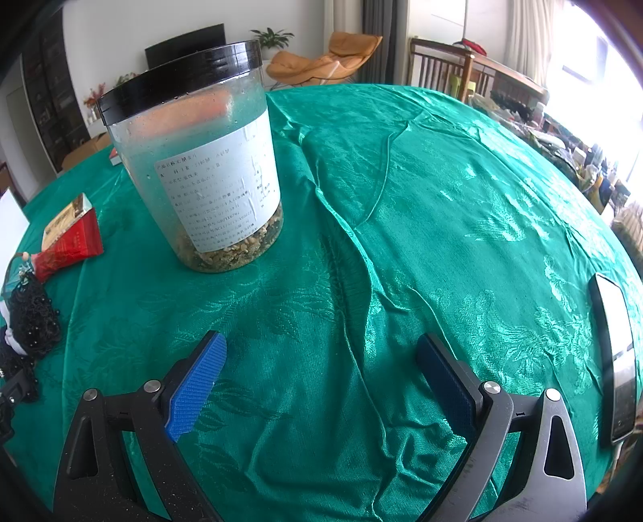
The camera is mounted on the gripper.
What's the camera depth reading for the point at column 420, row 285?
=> The estimated depth of the point at column 420, row 285 from the camera is 13.5 centimeters.
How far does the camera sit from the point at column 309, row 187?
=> The point at column 309, row 187 is at a depth of 18.8 centimeters.
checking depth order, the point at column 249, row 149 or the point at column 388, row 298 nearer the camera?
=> Of the point at column 249, row 149 and the point at column 388, row 298, the shallower in depth is the point at column 249, row 149.
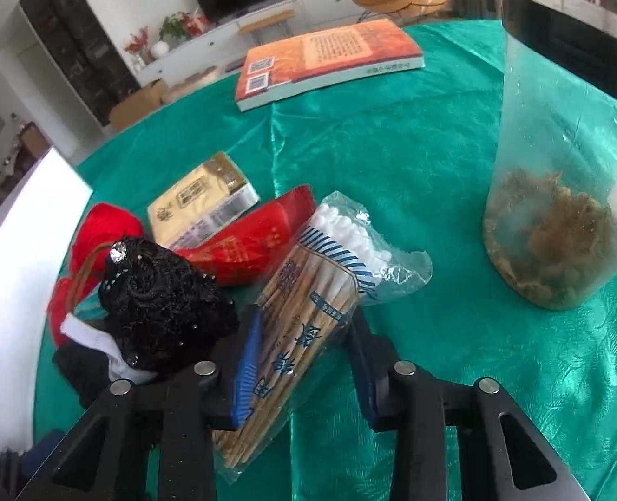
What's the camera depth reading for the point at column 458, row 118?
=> The estimated depth of the point at column 458, row 118 from the camera is 18.0 centimeters.
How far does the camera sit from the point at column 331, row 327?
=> The point at column 331, row 327 is at a depth of 10.2 centimeters.
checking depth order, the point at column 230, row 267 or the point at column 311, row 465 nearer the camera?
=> Of the point at column 230, row 267 and the point at column 311, row 465, the shallower in depth is the point at column 311, row 465.
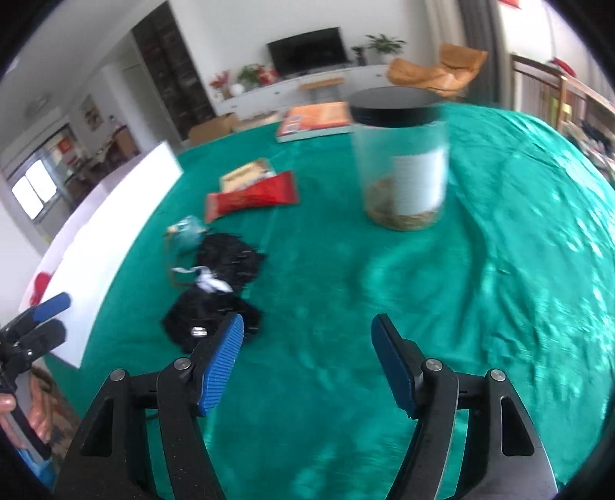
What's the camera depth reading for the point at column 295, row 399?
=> The estimated depth of the point at column 295, row 399 from the camera is 13.6 centimeters.
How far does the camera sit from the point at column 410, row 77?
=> The point at column 410, row 77 is at a depth of 135.5 centimeters.
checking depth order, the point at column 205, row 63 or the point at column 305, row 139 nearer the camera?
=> Of the point at column 205, row 63 and the point at column 305, row 139, the shallower in depth is the point at column 305, row 139.
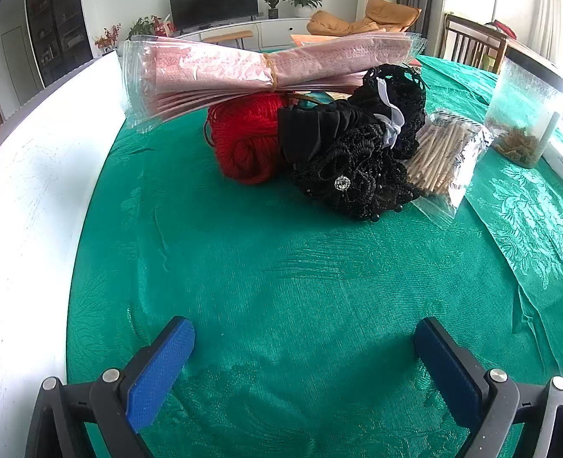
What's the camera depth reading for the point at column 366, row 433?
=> The estimated depth of the point at column 366, row 433 from the camera is 7.8 centimeters.
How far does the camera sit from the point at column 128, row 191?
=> The point at column 128, row 191 is at a depth of 18.5 centimeters.
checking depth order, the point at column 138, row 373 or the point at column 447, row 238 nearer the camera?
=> Of the point at column 138, row 373 and the point at column 447, row 238, the shallower in depth is the point at column 138, row 373.
